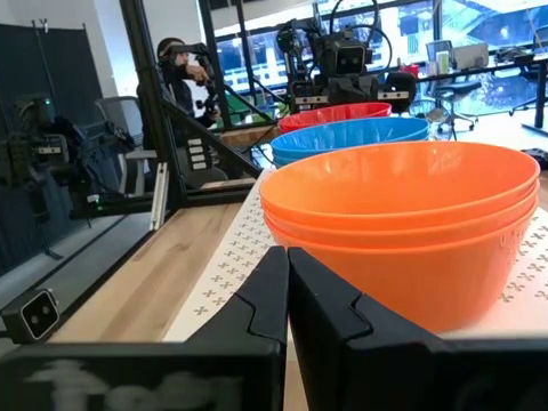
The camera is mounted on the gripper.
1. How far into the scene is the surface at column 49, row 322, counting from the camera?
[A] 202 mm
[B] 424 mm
B
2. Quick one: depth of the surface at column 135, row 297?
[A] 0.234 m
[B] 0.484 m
B
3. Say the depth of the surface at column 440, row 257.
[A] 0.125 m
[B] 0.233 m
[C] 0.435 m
A
